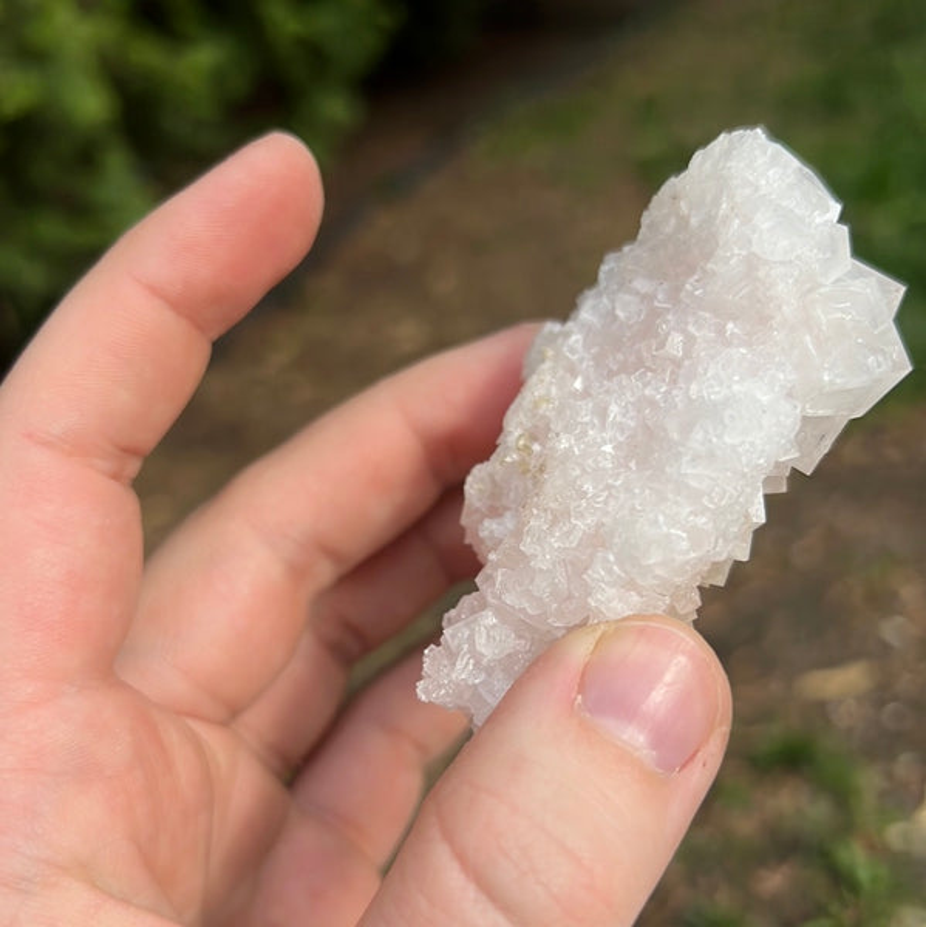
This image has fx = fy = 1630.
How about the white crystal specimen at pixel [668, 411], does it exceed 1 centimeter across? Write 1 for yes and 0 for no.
1
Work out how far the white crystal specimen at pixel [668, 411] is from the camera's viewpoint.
It's about 16.9 centimeters away.
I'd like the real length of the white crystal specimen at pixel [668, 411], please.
6.6 centimeters, roughly.
